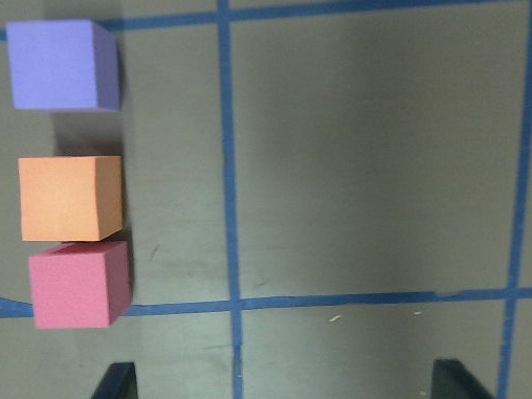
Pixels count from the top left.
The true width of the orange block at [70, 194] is 7.8 cm.
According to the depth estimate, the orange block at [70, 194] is 36.4 cm from the camera.
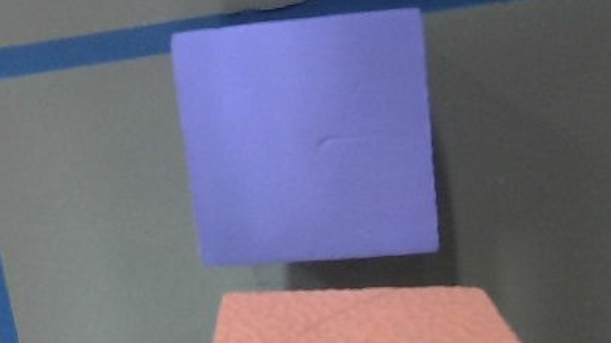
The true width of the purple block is 6.0 cm.
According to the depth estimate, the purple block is 17.7 cm from the camera.
